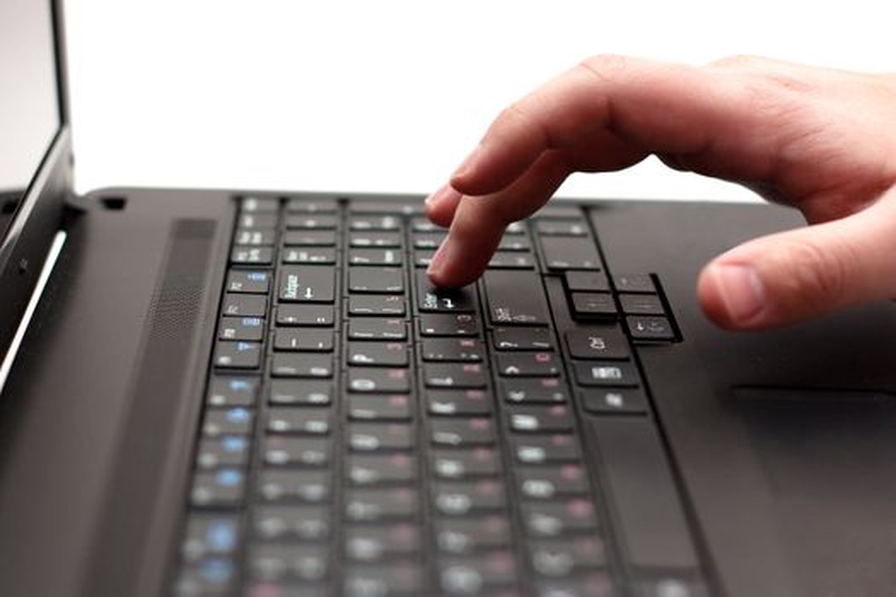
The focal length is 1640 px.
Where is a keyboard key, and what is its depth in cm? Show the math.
Position in the image: (290, 522)
Edges: (253, 522), (328, 524)
Apparent span = sqrt((328 - 253)^2 + (524 - 522)^2) = 75 px
Real span: about 1.5 cm
Depth = focal length * real span / apparent span = 1640 * 1.5 / 75 = 32.8 cm
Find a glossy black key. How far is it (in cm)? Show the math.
Position in the image: (552, 481)
Edges: (517, 481), (587, 481)
Apparent span = 587 - 517 = 70 px
Real span: about 1.5 cm
Depth = focal length * real span / apparent span = 1640 * 1.5 / 70 = 35.1 cm
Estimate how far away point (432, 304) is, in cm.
40.5
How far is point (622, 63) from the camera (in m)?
0.395
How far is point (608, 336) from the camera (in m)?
0.397
